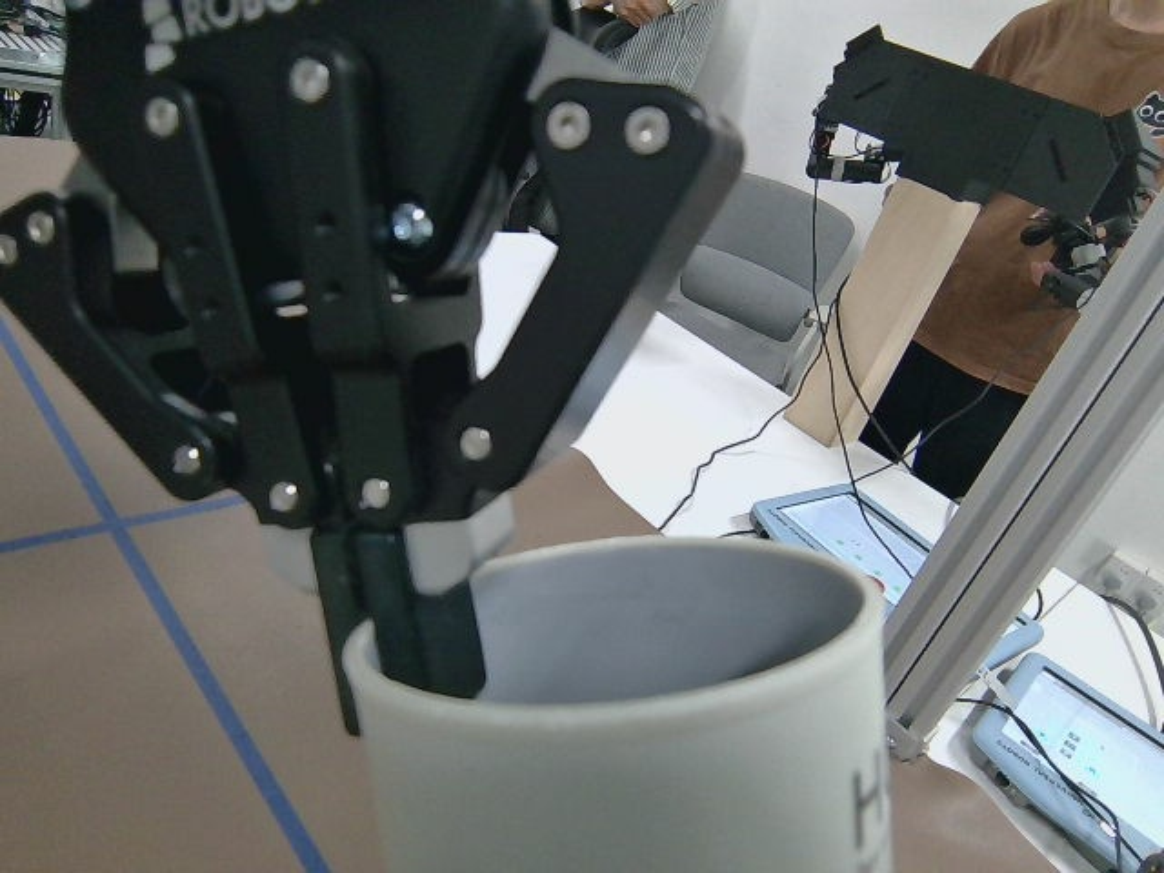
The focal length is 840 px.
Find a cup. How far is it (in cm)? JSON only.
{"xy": [677, 717], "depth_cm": 11.5}
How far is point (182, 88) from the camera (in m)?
0.136
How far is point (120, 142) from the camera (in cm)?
14.4
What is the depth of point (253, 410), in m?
0.150
